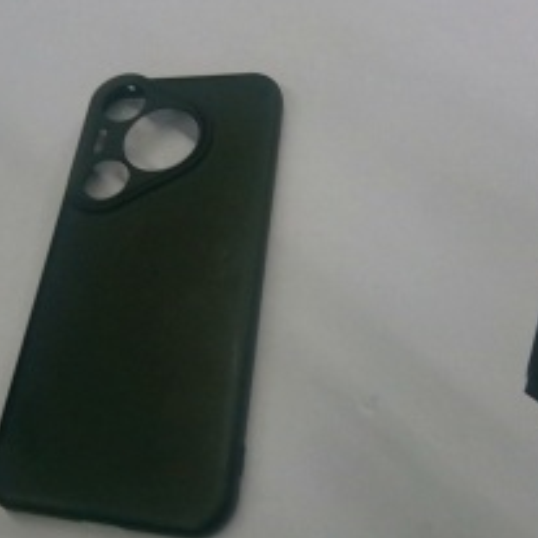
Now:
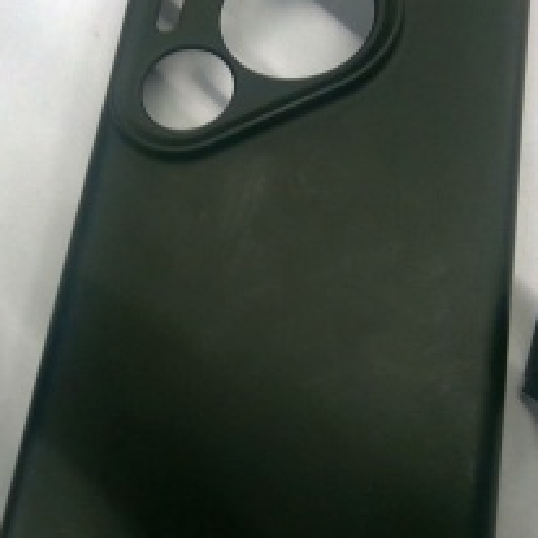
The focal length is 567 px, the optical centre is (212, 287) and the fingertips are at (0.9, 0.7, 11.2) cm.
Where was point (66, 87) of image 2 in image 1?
[47, 183]
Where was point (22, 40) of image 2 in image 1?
[24, 161]
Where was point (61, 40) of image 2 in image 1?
[46, 158]
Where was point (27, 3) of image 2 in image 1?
[28, 141]
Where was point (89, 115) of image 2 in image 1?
[58, 197]
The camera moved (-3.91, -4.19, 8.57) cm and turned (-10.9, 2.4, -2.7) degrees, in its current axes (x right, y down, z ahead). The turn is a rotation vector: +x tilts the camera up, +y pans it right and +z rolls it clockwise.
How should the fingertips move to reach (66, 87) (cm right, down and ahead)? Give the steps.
Same point in image 1: (47, 183)
Lens distortion: small
Without the rotation = (47, 183) rotated by (10.9, -2.4, 2.7) degrees = (19, 55)
Shift in x = 19 - 66 = -47 px
Pixels from centre = 19 - 212 = -193 px
Depth = (focal length * move right - pixels from centre * move ahead) / shift = (567 * (-3.91) - (-193) * 8.57) / (-47) = (-2216.97 - (-1654.01)) / (-47) = -562.96 / (-47) = 12.0 cm
Right of the camera = (x - centre x) * depth / focal length = (66 - 212) * 12.0 / 567 = -3.1 cm
Down from the camera = (y - centre y) * depth / focal length = (87 - 287) * 12.0 / 567 = -4.2 cm
Offset = (right, down, depth) - fingertips = (-3.1, -4.2, 12.0) - (0.9, 0.7, 11.2) = (-4.0, -4.9, 0.8) cm
Between the fingers? no
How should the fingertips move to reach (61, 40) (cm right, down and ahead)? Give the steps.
Same point in image 1: (46, 158)
Lens distortion: small
Without the rotation = (46, 158) rotated by (10.9, -2.4, 2.7) degrees = (17, 26)
Shift in x = 17 - 61 = -44 px
Pixels from centre = 17 - 212 = -195 px
Depth = (focal length * move right - pixels from centre * move ahead) / shift = (567 * (-3.91) - (-195) * 8.57) / (-44) = (-2216.97 - (-1671.15)) / (-44) = -545.82 / (-44) = 12.4 cm
Right of the camera = (x - centre x) * depth / focal length = (61 - 212) * 12.4 / 567 = -3.3 cm
Down from the camera = (y - centre y) * depth / focal length = (40 - 287) * 12.4 / 567 = -5.4 cm
Offset = (right, down, depth) - fingertips = (-3.3, -5.4, 12.4) - (0.9, 0.7, 11.2) = (-4.2, -6.1, 1.2) cm
Between the fingers? no
